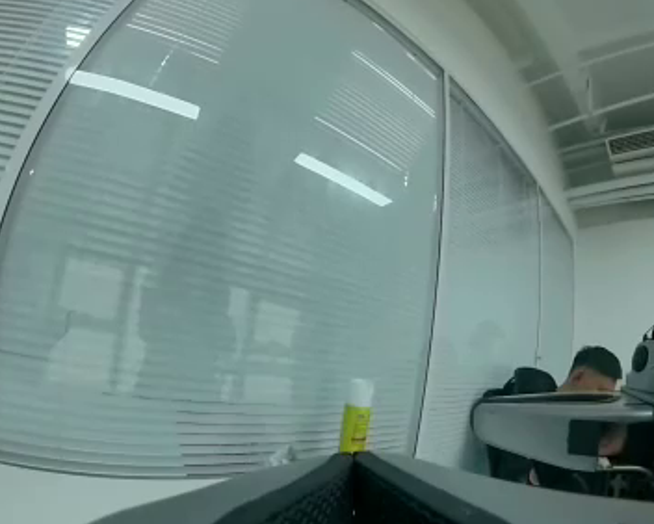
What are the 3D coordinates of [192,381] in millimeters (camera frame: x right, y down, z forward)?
(-261, 218, 472)

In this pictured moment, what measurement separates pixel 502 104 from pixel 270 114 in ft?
5.526

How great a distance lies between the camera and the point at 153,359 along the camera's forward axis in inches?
17.54

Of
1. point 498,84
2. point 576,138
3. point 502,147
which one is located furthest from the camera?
point 576,138

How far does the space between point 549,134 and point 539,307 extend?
190.5 centimetres

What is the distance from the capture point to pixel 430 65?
1.133 m

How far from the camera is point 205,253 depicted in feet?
1.749

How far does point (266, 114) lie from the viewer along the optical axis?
65.6cm

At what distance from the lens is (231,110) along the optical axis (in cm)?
60.9

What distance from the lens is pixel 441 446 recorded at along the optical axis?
0.810 metres

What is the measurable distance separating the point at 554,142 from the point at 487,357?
2632 mm

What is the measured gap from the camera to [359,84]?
2.779 feet

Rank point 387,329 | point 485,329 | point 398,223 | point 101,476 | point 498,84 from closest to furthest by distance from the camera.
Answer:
point 101,476 → point 387,329 → point 398,223 → point 485,329 → point 498,84

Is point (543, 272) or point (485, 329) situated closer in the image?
point (485, 329)

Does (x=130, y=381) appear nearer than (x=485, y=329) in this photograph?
Yes

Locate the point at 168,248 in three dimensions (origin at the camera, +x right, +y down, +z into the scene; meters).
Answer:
(-0.297, -0.034, 0.498)

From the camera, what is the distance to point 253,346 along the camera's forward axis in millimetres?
550

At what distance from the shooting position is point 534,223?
155.5 centimetres

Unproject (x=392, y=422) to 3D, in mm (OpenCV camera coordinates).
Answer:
(191, 461, 706)

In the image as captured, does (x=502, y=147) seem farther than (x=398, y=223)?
Yes

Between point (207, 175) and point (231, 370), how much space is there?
1.309ft

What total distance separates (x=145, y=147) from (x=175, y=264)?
243mm

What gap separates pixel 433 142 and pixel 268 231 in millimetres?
768
